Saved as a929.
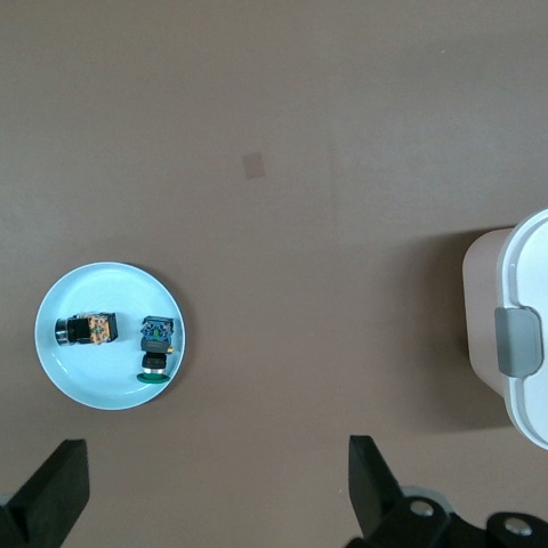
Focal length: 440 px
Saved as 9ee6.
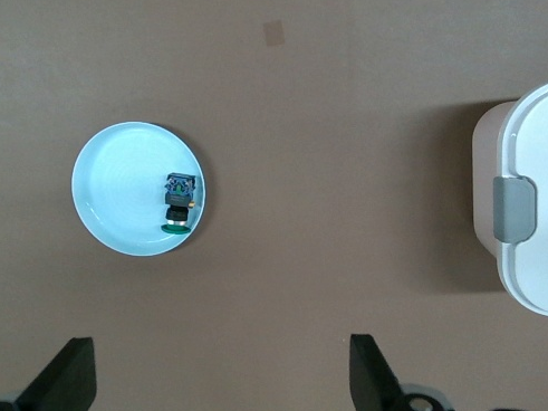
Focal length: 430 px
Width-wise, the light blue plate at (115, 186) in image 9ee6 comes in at 7.4 in.
